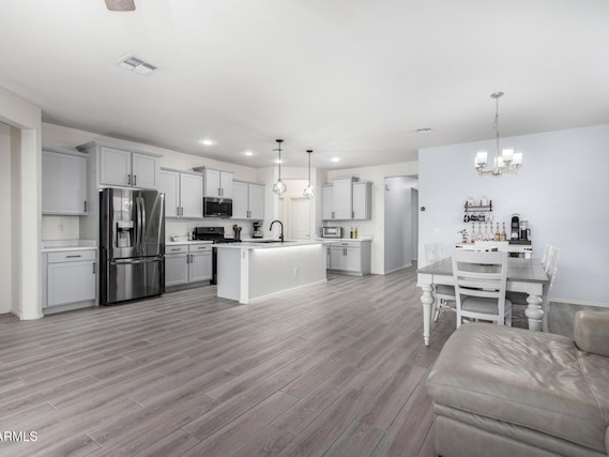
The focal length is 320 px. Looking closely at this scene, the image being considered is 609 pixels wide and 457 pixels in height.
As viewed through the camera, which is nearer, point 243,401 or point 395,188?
point 243,401

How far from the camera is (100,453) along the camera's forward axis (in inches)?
64.4

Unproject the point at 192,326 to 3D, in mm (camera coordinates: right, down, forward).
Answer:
(-1295, 1133, 3694)

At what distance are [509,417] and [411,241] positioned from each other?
9.38 m

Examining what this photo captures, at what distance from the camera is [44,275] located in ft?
13.6

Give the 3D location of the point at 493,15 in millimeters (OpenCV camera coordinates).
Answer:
(1323, -1488, 2240)

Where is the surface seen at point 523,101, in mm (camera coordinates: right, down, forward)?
(2565, -1490, 3751)

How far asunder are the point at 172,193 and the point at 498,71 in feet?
17.3

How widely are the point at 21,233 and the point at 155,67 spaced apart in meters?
2.85

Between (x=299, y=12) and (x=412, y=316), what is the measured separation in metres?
3.57

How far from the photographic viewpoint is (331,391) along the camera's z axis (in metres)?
2.27

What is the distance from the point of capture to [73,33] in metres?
2.48

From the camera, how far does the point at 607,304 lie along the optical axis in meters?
4.67

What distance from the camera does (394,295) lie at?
5366 millimetres

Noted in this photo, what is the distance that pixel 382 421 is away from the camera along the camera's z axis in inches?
76.0

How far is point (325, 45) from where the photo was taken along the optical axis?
2.65 m

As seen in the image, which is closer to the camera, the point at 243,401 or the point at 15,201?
the point at 243,401

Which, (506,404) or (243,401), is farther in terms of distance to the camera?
(243,401)

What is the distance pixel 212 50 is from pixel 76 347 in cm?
302

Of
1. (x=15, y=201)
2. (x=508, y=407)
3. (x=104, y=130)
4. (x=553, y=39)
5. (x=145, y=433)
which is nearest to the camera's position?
(x=508, y=407)

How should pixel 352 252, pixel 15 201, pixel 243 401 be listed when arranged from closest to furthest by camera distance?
pixel 243 401 → pixel 15 201 → pixel 352 252

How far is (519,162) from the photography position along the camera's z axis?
3773mm

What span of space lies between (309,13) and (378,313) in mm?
3490
